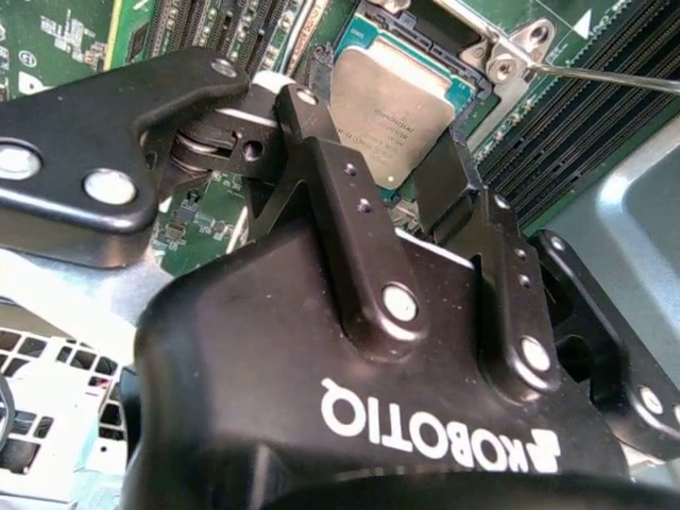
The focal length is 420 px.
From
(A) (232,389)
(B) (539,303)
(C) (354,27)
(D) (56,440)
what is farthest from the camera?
(D) (56,440)

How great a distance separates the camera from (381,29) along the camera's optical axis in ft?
0.448

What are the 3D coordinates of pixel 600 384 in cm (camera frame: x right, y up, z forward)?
(6.6, -3.4, 10.5)

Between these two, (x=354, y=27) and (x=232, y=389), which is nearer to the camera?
(x=232, y=389)

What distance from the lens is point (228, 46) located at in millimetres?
145

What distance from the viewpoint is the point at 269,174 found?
0.129 meters

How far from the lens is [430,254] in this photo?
10.2cm

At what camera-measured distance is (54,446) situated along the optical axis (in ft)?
0.783

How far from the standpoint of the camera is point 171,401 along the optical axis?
0.061m

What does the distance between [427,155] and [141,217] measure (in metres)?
0.127

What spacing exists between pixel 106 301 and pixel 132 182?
0.021m

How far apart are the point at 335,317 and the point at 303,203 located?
35mm

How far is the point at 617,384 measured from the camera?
101 millimetres

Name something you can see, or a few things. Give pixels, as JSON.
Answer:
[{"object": "thin steel locking lever", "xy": [611, 77]}, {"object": "cpu", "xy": [397, 96]}]

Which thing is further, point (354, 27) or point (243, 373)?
point (354, 27)

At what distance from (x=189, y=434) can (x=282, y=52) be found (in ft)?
0.422

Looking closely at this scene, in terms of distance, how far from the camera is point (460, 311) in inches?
3.63

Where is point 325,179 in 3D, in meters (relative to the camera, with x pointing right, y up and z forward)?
(-0.003, 0.015, 0.091)
